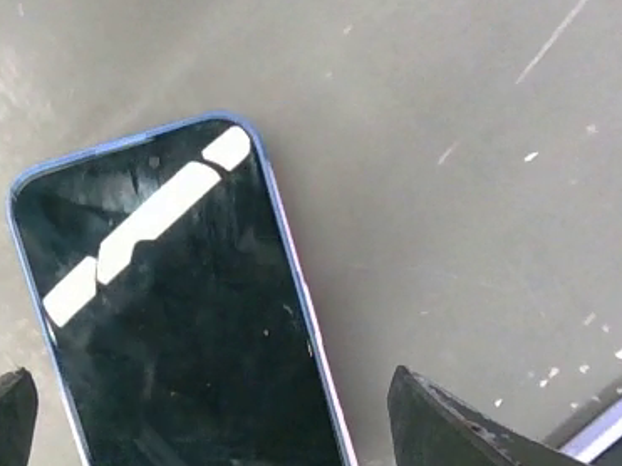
Prompt: Range to the spot at 42,136 (inches)? No need to be exact. Answer in a sentence.
Response: In this image, the depth of the spot at 42,136 is roughly 8 inches.

Prompt: What's the distance from my viewpoint to the spot at 609,66 (inches)? No need to be exact. Answer in a sentence.
Response: Looking through the camera, the spot at 609,66 is about 8 inches away.

Prompt: Verify: the spot at 222,294 has smaller depth from the camera than the spot at 512,24. Return a boolean.
Response: true

Prompt: What's the range from the camera to the spot at 290,334 (inches)? No need to be exact. Answer in a sentence.
Response: The spot at 290,334 has a depth from the camera of 7 inches.

Prompt: Can you tell how far the spot at 362,440 is from the camera (inches)? No need to be exact. Answer in a sentence.
Response: The distance between the camera and the spot at 362,440 comes out to 8 inches.

Prompt: At what distance from the camera does the spot at 64,287 appear (inches)? No need to be exact. Answer in a sentence.
Response: Along the camera's viewing axis, the spot at 64,287 is 7 inches out.

